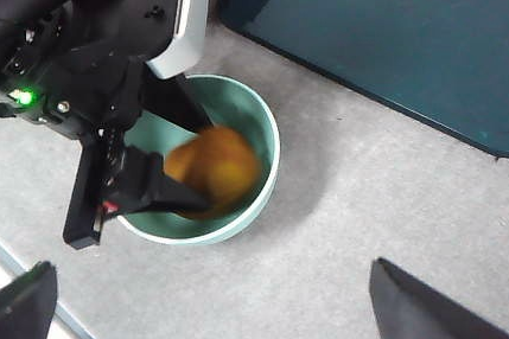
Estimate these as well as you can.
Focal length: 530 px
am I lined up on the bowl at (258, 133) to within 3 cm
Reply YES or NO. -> NO
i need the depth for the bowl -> Depth: 36.5 cm.
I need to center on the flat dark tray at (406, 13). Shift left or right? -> Right, judging by the image.
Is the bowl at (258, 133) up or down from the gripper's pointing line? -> Shift down.
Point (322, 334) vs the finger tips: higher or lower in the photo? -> Point (322, 334) is lower in the photo.
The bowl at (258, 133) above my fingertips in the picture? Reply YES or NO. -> YES.
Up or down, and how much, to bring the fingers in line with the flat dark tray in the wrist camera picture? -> 2.1 cm up in the wrist view.
